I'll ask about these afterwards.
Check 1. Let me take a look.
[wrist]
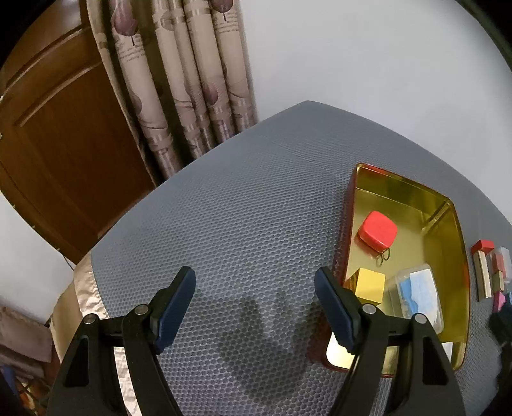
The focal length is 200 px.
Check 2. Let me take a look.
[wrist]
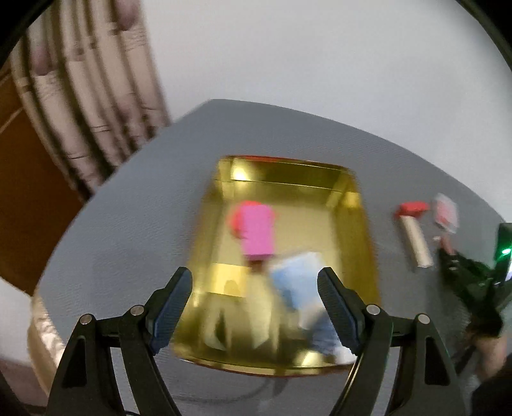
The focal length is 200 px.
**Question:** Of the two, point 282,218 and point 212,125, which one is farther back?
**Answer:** Point 212,125.

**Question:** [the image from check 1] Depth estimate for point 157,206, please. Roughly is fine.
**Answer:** 9 in.

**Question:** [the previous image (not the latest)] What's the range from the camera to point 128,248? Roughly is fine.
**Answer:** 8 in.

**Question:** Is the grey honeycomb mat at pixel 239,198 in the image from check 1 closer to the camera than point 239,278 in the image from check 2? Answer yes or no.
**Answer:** No.

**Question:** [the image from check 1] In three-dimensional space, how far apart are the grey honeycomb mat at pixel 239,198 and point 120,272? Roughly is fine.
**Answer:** 7 in.

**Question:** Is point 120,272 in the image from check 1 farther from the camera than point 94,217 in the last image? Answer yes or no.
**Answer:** No.

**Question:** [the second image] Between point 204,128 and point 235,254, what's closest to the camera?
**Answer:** Point 235,254.

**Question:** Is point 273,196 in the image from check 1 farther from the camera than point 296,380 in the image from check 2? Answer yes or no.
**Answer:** Yes.

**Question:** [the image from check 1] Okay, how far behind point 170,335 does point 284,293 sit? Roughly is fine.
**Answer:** 4 in.

